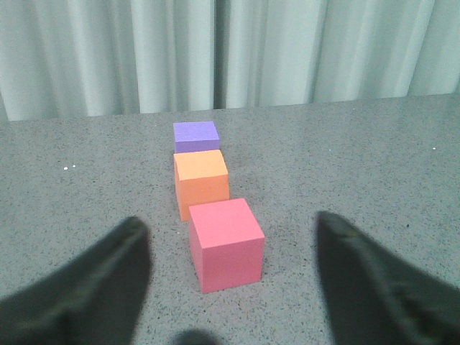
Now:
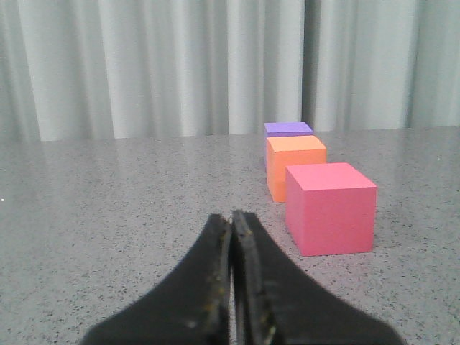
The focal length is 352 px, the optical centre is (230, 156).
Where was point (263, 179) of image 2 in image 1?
[172, 186]
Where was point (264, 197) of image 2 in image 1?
[172, 213]
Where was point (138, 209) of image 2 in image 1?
[42, 241]
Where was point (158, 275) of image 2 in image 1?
hidden
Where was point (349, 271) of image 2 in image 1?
[240, 307]
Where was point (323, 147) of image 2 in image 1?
[226, 172]
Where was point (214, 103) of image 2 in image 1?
[121, 78]
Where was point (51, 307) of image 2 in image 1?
out of view
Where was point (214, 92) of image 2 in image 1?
[120, 67]
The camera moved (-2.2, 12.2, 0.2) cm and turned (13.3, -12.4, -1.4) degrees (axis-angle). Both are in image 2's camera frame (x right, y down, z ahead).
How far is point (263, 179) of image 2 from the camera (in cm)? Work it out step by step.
Match in image 1: (172, 186)
Lens distortion: small
With the camera's turn undone = (172, 186) rotated by (-13.3, 12.4, 1.4) degrees = (246, 270)
Shift in y = 270 − 179 = 91 px
Pixels from centre = 270 − 156 = 114 px
Depth = (focal length × move down − pixels from centre × move ahead) ÷ shift = (352 × 12.2 − 114 × 0.2) ÷ 91 = (4294.4 − 22.8) ÷ 91 = 4271.6 ÷ 91 = 46.9 cm
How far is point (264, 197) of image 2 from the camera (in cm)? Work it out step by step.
Match in image 1: (172, 213)
Lens distortion: small
With the camera's turn undone = (172, 213) rotated by (-13.3, 12.4, 1.4) degrees = (245, 300)
Shift in y = 300 − 197 = 103 px
Pixels from centre = 300 − 156 = 144 px
Depth = (focal length × move down − pixels from centre × move ahead) ÷ shift = (352 × 12.2 − 144 × 0.2) ÷ 103 = (4294.4 − 28.8) ÷ 103 = 4265.6 ÷ 103 = 41.4 cm
